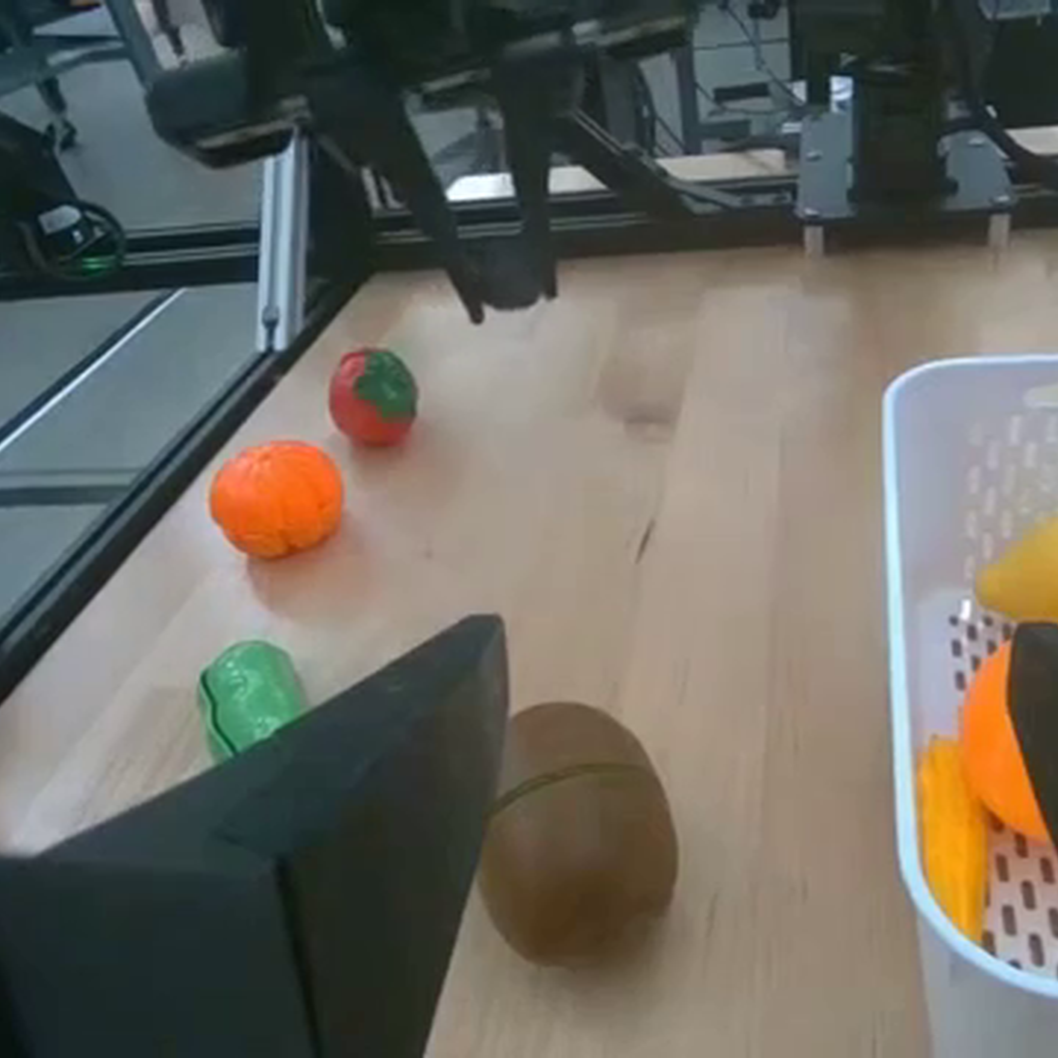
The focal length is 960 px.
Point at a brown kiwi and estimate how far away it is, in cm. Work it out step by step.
Location: (583, 833)
Edges: (560, 961), (609, 719)
Apparent size = √((609 − 560)² + (961 − 719)²) = 247 px
True size ≈ 5.9 cm
Distance = focal length × true size ÷ apparent size = 960 × 5.9 ÷ 247 = 22.9 cm
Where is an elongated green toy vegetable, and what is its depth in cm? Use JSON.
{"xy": [248, 680], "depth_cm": 30.0}
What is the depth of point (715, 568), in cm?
35.9
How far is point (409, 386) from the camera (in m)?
0.450
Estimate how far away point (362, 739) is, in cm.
7.7
